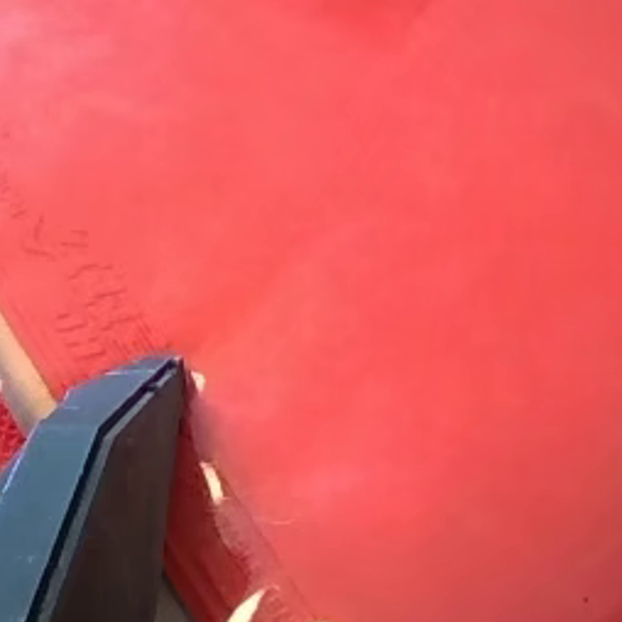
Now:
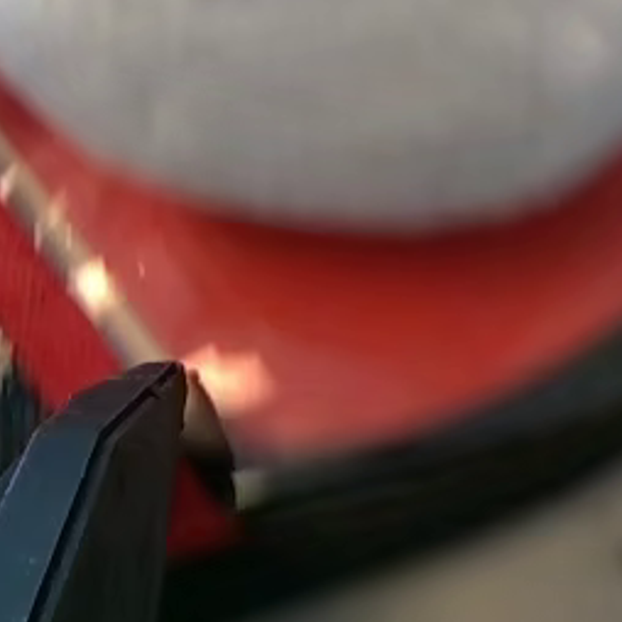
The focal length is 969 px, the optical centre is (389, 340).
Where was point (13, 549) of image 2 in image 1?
on the gripper
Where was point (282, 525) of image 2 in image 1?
out of view
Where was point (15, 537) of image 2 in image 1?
on the gripper
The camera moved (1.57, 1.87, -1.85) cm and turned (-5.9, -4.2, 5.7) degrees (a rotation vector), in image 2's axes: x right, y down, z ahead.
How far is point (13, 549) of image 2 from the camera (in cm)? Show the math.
Same point in image 1: it moves with the camera, so can't triangulate
Depth by eye ≈ 7.8 cm
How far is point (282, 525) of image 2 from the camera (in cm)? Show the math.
Same point in image 1: out of view, so can't triangulate
Depth by eye ≈ 12.6 cm
